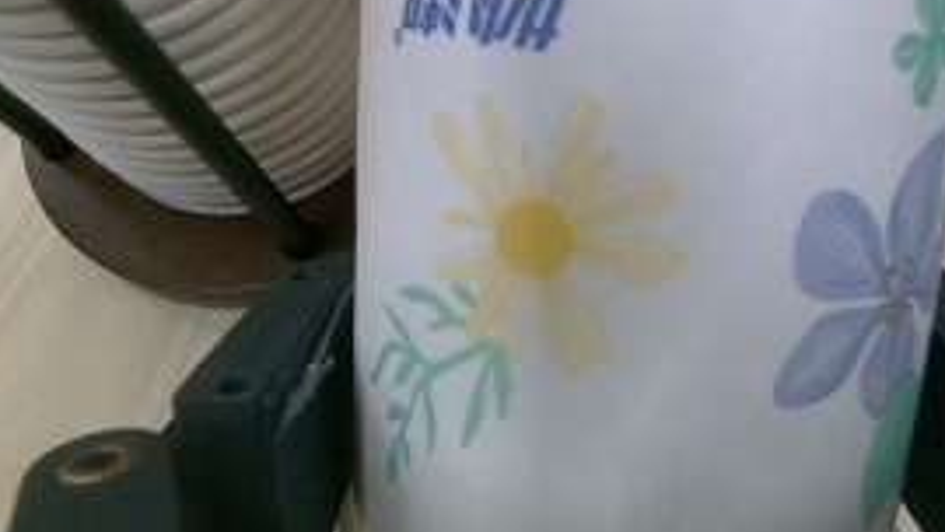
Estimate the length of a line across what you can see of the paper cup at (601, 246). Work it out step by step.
Physical size ≈ 4.6 cm
Edge pixels: (361, 238), (939, 258)
Size in the image = sqrt((939 - 361)^2 + (258 - 238)^2) = 578 px
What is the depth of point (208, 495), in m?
0.065
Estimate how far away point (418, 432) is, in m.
0.061
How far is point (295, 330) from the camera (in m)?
0.073
